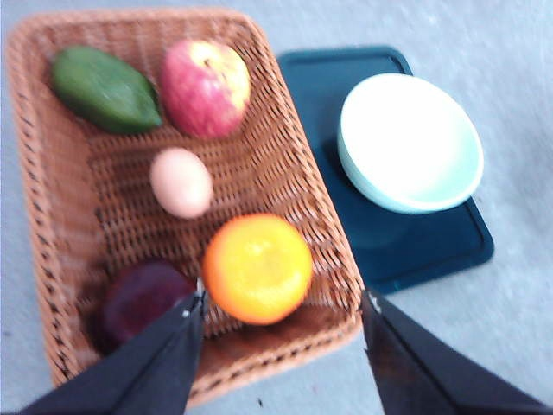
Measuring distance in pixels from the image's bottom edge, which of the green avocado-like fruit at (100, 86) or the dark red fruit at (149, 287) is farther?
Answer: The green avocado-like fruit.
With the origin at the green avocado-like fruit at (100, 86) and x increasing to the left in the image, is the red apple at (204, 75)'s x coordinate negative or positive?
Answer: Negative.
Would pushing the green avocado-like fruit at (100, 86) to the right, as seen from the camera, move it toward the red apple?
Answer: Yes.
